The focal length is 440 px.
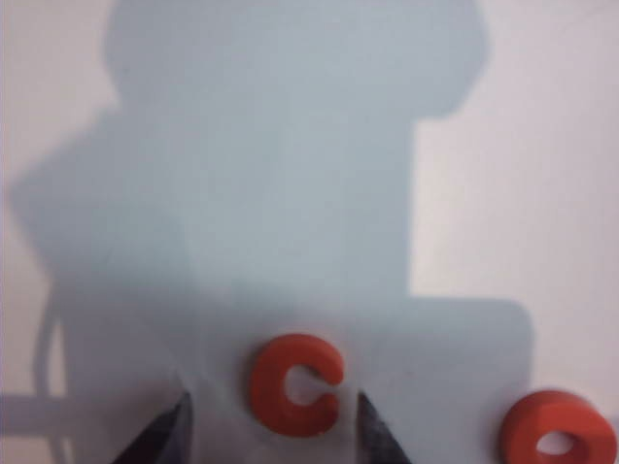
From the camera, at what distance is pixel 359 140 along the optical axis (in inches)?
3.88

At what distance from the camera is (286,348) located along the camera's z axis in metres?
0.104

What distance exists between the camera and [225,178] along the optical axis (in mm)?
101

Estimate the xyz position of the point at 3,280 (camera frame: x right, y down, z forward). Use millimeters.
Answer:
(-74, 12, 108)

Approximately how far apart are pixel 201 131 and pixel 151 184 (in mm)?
17

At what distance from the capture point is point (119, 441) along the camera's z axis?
0.112 metres

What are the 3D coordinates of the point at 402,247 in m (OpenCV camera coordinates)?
(0.022, 0.003, 0.102)

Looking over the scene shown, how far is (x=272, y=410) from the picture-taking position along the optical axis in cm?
10.5

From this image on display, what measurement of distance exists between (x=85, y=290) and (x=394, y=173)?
0.078 meters

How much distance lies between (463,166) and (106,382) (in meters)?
0.099

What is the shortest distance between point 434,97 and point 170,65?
0.192 ft

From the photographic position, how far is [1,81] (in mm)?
101

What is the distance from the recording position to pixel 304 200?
101mm

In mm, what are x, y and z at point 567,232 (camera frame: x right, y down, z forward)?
(58, 0, 99)

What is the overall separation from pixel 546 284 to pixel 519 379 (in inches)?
0.92

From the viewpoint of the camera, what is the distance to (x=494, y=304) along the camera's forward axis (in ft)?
0.336

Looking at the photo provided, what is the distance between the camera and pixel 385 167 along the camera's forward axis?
0.099 m

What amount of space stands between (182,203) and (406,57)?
60 millimetres
